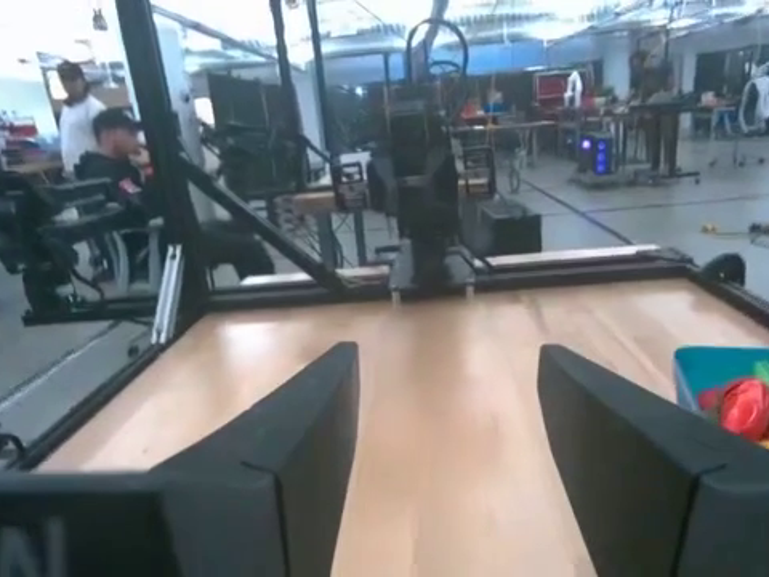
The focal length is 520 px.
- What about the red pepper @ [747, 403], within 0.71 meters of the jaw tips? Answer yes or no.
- Yes.
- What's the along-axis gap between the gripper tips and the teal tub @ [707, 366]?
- 0.252 meters.
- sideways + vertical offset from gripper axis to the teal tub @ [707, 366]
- Right 0.221 meters, down 0.141 meters.
